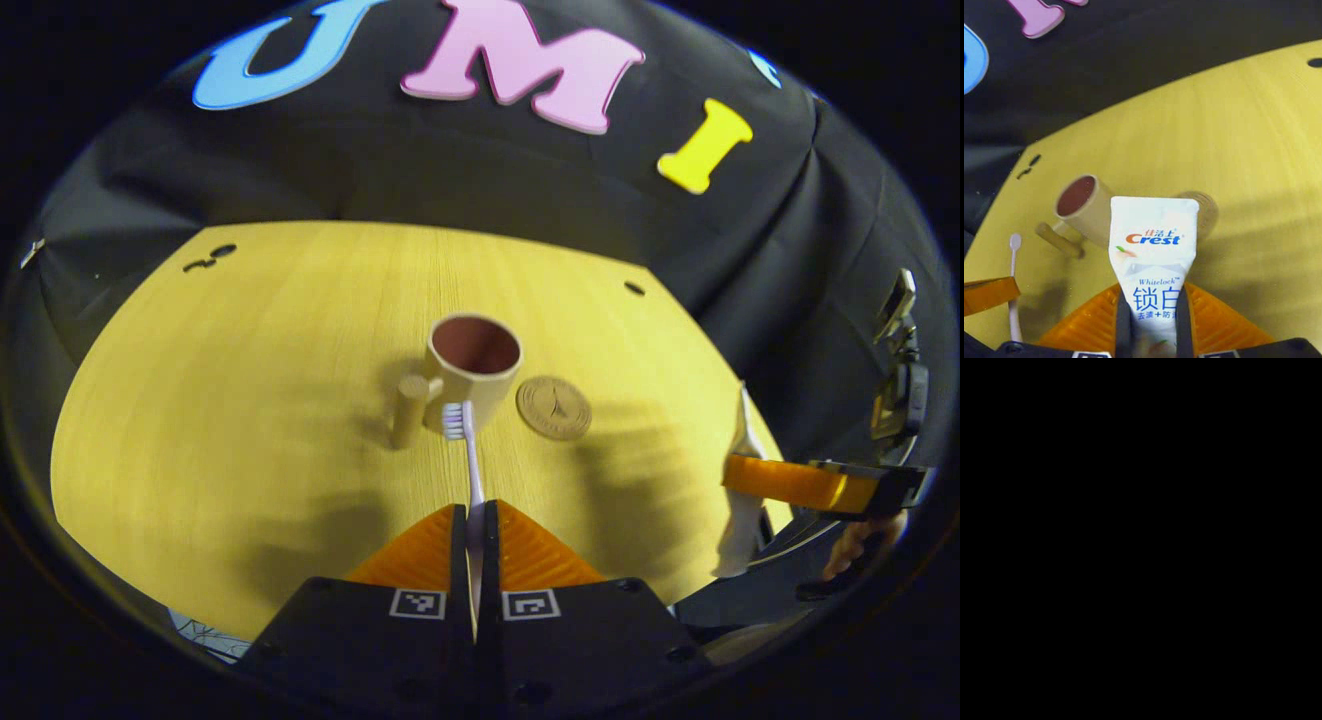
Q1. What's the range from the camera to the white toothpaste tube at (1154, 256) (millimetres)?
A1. 127 mm

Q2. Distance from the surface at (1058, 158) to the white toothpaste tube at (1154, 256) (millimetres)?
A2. 637 mm

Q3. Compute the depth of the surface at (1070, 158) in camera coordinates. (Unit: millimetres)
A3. 666 mm

